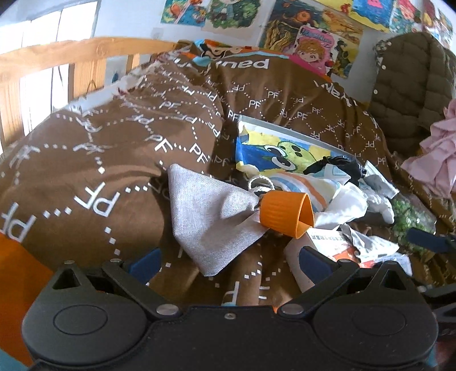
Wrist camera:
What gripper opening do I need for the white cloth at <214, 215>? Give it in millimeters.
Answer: 103 millimeters.
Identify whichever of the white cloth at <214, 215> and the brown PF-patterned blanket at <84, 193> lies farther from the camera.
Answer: The white cloth.
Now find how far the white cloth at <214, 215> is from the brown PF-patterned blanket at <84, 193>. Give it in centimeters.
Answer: 12.4 centimeters.
